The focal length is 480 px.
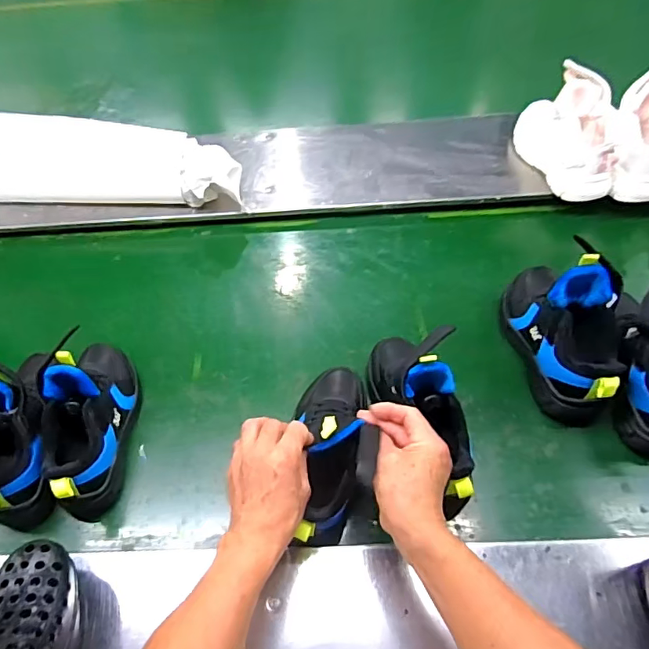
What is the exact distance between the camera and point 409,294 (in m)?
0.79

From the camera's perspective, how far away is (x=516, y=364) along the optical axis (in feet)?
2.25

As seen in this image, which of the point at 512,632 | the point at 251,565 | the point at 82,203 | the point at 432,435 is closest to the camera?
the point at 512,632

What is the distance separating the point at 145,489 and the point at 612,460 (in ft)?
1.93

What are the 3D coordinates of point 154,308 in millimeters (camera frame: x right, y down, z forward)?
(-272, -23, 742)

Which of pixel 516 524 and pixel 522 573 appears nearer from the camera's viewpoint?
pixel 522 573

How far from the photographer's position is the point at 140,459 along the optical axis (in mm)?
583

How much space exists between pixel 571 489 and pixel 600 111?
0.61 m

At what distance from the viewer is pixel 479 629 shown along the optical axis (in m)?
0.35

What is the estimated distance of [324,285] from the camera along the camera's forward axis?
2.647ft

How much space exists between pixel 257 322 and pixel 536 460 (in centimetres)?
42.9

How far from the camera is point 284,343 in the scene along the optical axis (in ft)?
2.37

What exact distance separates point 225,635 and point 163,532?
23.0 cm

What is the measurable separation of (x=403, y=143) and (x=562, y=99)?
25.7 centimetres

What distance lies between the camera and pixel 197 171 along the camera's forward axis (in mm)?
802

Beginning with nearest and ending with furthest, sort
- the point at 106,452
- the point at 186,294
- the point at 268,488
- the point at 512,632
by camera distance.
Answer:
1. the point at 512,632
2. the point at 268,488
3. the point at 106,452
4. the point at 186,294

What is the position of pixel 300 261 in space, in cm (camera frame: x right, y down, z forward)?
(-4.5, -10.1, 83.3)

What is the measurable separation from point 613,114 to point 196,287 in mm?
711

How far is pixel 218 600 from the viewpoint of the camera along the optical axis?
0.34 m

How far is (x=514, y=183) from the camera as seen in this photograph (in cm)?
98.9

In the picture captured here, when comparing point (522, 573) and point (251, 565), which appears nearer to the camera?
point (251, 565)

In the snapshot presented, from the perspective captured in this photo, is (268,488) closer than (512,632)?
No

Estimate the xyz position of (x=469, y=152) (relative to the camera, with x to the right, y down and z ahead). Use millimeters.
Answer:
(251, -298, 956)
